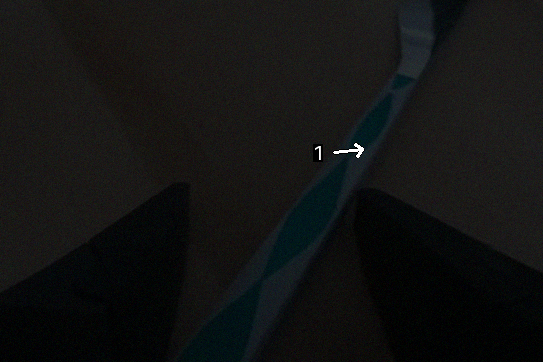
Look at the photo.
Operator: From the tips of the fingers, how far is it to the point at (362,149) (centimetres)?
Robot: Looks like 2.2 centimeters.
